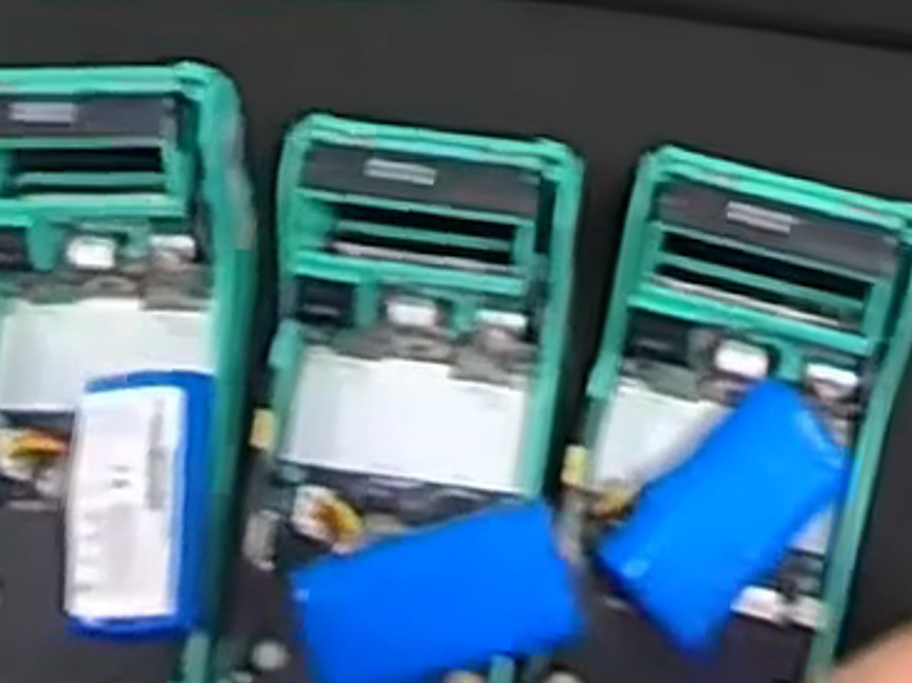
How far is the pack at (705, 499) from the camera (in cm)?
44.0
